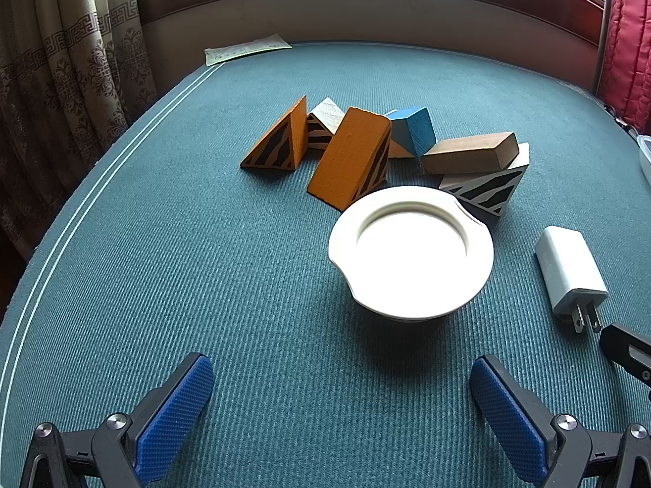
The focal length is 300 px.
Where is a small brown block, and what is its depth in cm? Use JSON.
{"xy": [352, 167], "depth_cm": 16.3}
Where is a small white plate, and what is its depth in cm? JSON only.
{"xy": [413, 256], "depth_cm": 12.1}
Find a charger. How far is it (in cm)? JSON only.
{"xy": [572, 278], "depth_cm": 11.3}
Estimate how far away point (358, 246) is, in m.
0.127
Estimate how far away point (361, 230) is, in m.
0.131
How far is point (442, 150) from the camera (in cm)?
16.9
